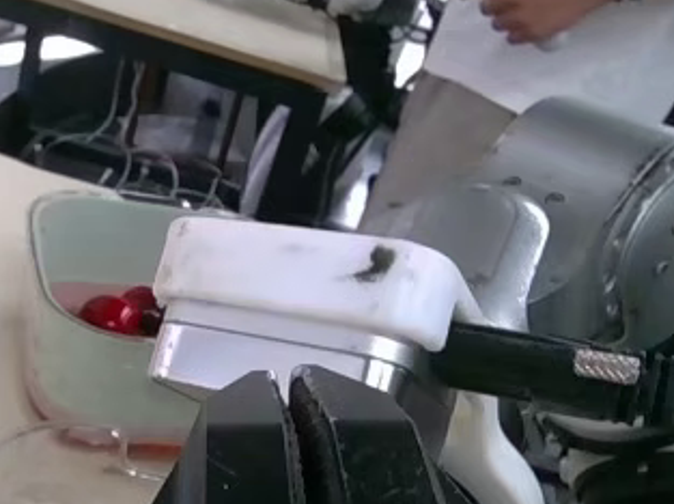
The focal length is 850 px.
What's the z-distance of point (578, 225) from the camera?
Answer:
23.6 cm
What's the camera depth reading for point (298, 61)?
Answer:
127.2 cm
How far into the scene is point (352, 477), counting from the camera?
Answer:
6.7 cm
